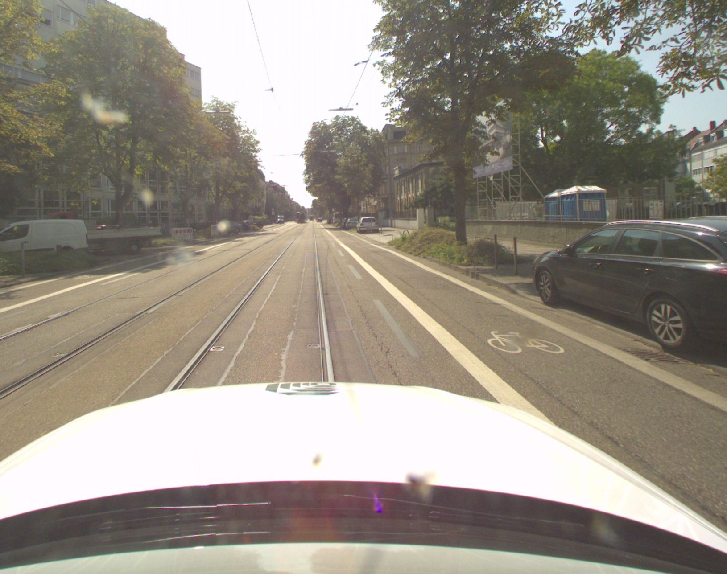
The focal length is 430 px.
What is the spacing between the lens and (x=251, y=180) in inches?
2389

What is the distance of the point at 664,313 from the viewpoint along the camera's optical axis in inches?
229

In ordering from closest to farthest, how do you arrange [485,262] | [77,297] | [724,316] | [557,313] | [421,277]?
[724,316] → [557,313] → [77,297] → [421,277] → [485,262]

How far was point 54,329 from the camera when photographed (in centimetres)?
619

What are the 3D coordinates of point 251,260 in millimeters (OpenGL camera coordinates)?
(-4248, 958, -15774)

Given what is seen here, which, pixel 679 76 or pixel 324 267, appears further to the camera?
pixel 324 267

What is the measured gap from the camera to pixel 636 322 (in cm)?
643

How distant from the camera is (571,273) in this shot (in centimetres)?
754

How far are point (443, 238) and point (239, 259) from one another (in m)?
7.96

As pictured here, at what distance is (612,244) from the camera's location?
262 inches

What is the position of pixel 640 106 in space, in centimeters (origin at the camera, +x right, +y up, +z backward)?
(2070, 1370, -3495)

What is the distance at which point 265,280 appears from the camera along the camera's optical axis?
416 inches

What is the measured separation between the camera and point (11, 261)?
12.4 m

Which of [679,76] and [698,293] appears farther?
[679,76]

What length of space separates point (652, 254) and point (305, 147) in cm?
5831

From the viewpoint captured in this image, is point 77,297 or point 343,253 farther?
point 343,253

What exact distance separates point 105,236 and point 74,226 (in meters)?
3.01

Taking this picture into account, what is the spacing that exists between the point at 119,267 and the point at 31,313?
795cm

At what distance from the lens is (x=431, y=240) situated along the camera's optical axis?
58.7 ft

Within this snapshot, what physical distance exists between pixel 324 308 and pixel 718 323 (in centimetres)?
488

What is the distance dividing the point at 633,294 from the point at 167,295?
7.99 meters

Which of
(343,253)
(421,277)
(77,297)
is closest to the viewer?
(77,297)

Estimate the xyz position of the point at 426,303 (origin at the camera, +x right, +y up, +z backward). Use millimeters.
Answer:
(1040, -248, -8109)
